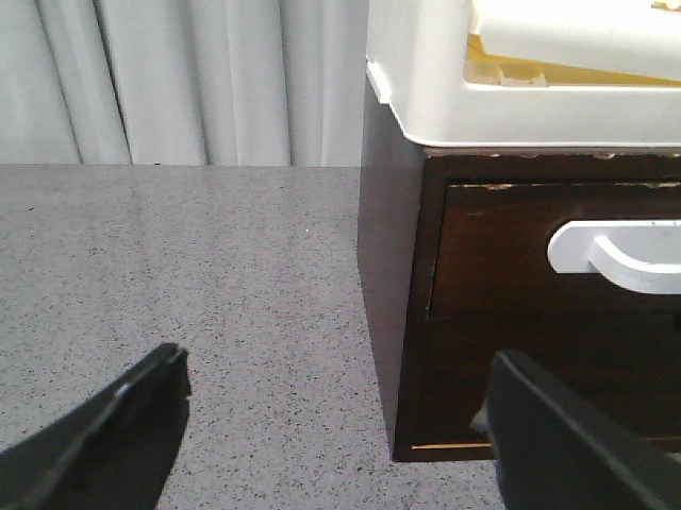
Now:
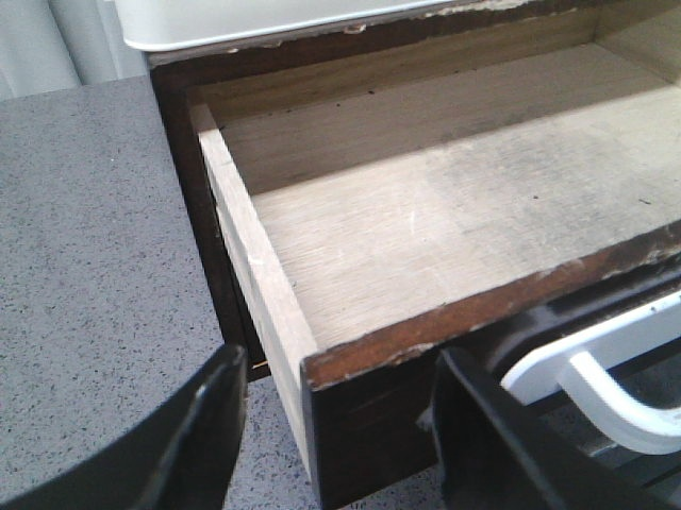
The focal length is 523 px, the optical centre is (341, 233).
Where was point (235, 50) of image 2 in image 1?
[497, 155]
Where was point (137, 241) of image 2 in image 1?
[318, 303]
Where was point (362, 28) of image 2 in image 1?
[611, 155]
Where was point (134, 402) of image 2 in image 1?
[297, 446]
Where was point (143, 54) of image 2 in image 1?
[414, 146]
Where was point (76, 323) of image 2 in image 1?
[258, 360]
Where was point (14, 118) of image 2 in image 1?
[235, 181]
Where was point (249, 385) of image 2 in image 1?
[403, 464]
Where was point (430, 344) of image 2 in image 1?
moved
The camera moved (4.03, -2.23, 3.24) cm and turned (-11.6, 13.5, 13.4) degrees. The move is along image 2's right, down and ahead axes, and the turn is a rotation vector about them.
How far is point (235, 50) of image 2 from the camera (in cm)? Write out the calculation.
Match in image 1: (497, 155)
Lens distortion: small
Without the rotation = (497, 155) rotated by (11.6, -13.5, -13.4) degrees = (340, 26)
Shift in x = 340 - 235 = 105 px
Pixels from centre = 340 - 341 = -1 px
Depth = (focal length × move right - pixels from centre × move ahead) / shift = (523 × 4.03 - (-1) × 3.24) / 105 = (2107.69 - (-3.24)) / 105 = 2110.93 / 105 = 20.1 cm
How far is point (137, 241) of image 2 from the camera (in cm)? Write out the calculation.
Match in image 1: (318, 303)
Lens distortion: small
Without the rotation = (318, 303) rotated by (11.6, -13.5, -13.4) degrees = (197, 216)
Shift in x = 197 - 137 = 60 px
Pixels from centre = 197 - 341 = -144 px
Depth = (focal length × move right - pixels from centre × move ahead) / shift = (523 × 4.03 - (-144) × 3.24) / 60 = (2107.69 - (-466.56)) / 60 = 2574.25 / 60 = 42.9 cm
